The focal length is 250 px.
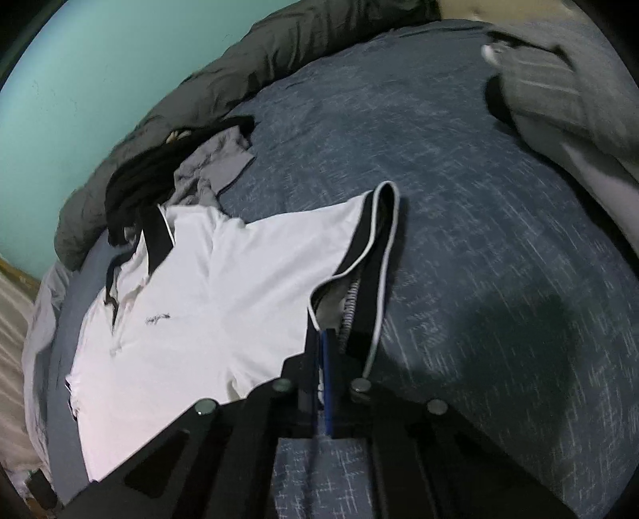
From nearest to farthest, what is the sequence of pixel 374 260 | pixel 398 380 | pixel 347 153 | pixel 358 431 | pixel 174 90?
pixel 358 431
pixel 398 380
pixel 374 260
pixel 347 153
pixel 174 90

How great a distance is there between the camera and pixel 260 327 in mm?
160

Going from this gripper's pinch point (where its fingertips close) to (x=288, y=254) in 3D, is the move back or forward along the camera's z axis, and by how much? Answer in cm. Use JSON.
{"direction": "forward", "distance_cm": 5.3}

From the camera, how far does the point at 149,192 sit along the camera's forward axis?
0.339 meters

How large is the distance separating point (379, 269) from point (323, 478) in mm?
133

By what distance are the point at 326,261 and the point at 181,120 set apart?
69.4 centimetres

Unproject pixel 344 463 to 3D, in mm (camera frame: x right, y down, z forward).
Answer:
(14, 108, 107)

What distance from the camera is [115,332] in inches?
10.16

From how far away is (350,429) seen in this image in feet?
0.206

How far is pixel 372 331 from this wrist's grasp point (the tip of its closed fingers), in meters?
0.030

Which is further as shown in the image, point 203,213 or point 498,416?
point 203,213

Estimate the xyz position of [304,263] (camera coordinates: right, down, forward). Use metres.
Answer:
(-0.011, -0.006, 0.173)

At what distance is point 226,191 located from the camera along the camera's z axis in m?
0.310

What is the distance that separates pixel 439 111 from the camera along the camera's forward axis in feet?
0.657

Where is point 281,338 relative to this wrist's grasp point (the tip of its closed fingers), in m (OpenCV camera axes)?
(-0.025, 0.005, 0.020)

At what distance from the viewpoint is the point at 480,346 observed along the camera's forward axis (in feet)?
0.343

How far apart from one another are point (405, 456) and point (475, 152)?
21.3 centimetres

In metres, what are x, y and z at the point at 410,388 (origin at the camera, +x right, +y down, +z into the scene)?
(0.049, 0.062, 0.115)

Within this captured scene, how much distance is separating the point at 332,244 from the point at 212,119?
64.1 centimetres

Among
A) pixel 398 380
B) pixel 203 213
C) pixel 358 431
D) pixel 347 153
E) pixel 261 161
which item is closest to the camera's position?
pixel 358 431

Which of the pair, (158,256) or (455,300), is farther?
(158,256)

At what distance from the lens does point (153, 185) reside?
34.0 centimetres

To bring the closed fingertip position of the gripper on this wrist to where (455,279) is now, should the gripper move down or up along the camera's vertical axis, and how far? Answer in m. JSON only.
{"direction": "up", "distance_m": 0.032}

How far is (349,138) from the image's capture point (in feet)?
0.789

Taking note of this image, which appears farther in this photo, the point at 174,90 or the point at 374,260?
the point at 174,90

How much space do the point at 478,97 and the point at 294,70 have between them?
1.754 feet

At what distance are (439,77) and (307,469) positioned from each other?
44.7 cm
